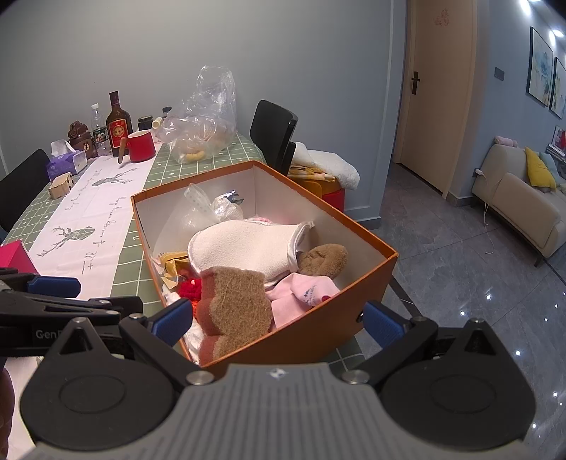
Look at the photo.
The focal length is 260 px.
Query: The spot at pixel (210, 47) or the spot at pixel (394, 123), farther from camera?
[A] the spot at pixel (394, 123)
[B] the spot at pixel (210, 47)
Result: [A]
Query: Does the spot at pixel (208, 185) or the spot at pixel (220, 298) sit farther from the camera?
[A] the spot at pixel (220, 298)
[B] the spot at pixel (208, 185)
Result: [B]
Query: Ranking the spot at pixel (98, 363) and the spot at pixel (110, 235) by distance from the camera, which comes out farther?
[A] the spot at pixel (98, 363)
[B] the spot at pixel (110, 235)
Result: [B]
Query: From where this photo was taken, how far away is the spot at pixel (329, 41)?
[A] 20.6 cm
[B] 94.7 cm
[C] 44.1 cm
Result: [B]
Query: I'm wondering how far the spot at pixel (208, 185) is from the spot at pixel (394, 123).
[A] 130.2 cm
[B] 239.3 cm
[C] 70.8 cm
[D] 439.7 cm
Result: [A]
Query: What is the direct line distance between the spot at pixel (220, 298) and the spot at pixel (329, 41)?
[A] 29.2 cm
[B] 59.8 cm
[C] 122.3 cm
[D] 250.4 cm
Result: [C]
